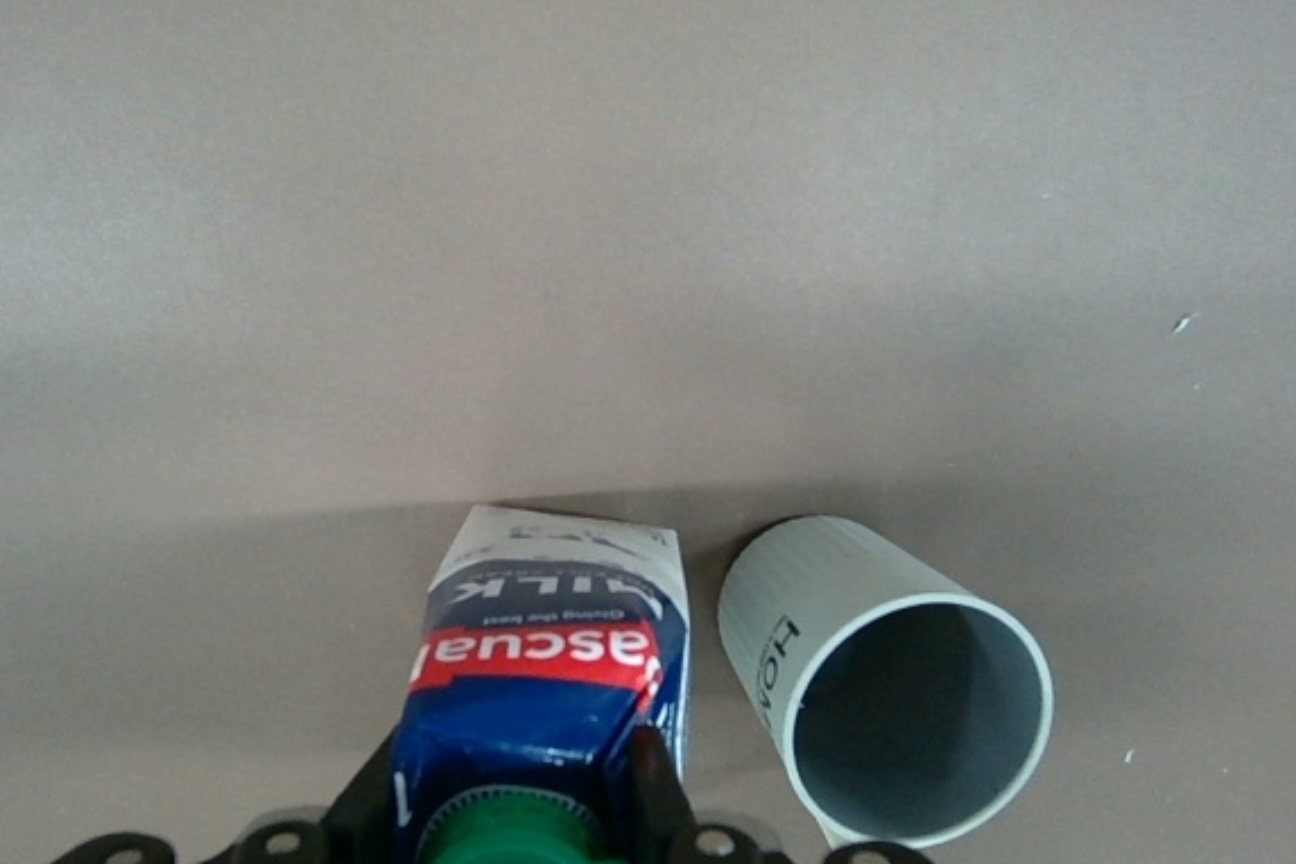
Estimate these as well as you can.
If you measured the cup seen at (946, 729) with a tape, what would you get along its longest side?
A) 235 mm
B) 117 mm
B

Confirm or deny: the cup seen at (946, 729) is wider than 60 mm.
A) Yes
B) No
A

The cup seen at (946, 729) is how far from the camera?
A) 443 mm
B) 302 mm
B

